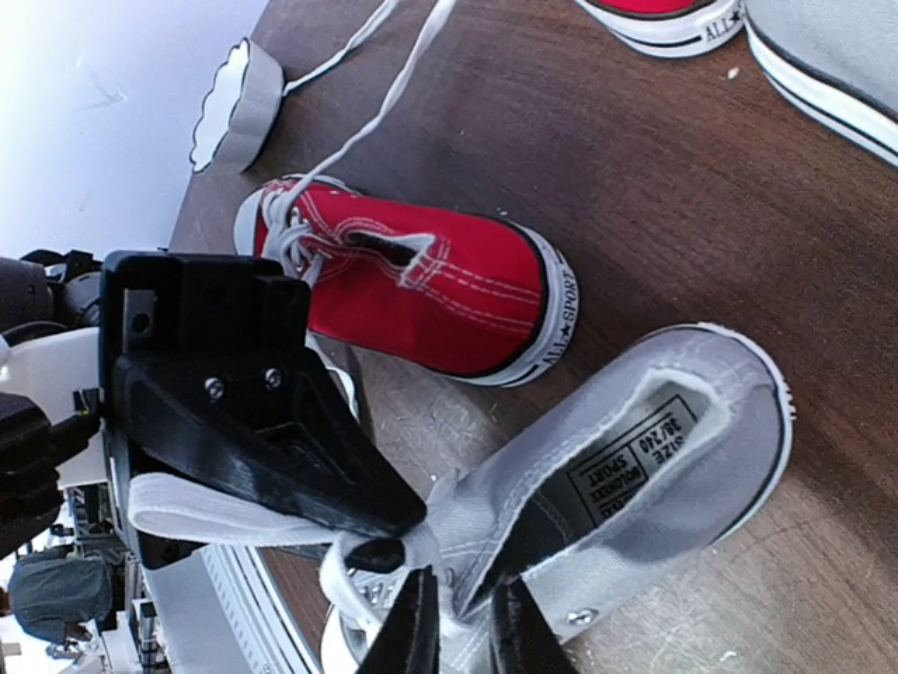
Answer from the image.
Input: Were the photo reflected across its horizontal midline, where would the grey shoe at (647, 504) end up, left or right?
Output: right
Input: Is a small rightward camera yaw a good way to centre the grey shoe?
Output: yes
